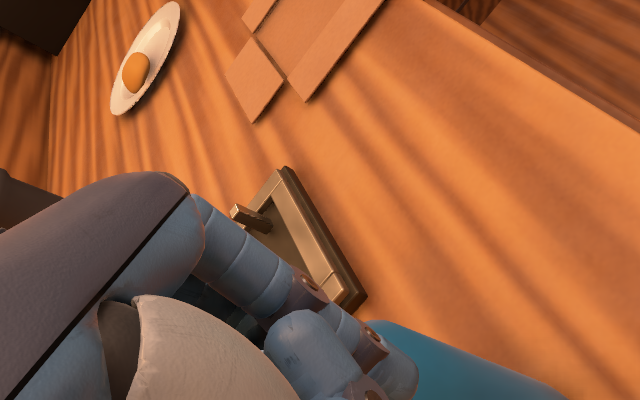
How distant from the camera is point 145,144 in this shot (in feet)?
2.91

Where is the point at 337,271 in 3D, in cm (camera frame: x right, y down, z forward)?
(1.3, 5.3, 43.5)

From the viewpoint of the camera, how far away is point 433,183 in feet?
1.38

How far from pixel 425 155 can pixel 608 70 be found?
915 mm

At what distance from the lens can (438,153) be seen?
42.7 centimetres

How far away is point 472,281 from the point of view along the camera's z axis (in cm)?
36.3

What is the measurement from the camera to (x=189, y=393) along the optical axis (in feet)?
0.25

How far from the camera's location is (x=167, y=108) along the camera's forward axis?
0.88 meters

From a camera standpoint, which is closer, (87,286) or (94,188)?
(87,286)

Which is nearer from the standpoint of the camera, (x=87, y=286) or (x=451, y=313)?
(x=87, y=286)

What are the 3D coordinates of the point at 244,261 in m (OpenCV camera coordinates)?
(-0.016, 0.013, 0.125)

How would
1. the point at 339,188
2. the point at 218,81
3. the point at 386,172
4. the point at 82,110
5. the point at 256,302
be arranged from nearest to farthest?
the point at 256,302, the point at 386,172, the point at 339,188, the point at 218,81, the point at 82,110

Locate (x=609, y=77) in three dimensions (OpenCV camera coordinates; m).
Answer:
(0.571, -0.242, 1.164)

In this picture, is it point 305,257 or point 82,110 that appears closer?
point 305,257

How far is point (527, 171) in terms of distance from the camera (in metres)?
0.36

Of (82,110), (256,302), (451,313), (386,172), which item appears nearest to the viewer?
(256,302)

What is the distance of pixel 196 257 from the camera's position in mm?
106

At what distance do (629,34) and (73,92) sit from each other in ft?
3.97

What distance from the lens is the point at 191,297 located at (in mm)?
137

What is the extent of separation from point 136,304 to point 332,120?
0.47 m

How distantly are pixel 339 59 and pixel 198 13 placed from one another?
0.46 m

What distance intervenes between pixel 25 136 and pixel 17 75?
31.1cm

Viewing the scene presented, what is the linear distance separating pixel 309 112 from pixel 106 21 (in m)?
1.04
